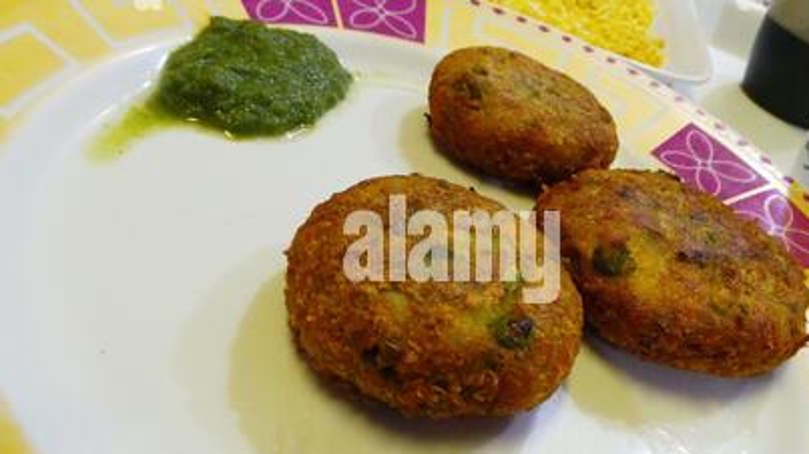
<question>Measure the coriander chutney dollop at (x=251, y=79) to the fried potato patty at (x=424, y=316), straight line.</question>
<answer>It comes to 0.107 meters.</answer>
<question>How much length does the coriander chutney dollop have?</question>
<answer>Somewhere around 0.052 meters.</answer>
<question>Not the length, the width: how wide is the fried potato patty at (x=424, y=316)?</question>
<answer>Probably around 0.048 meters.</answer>
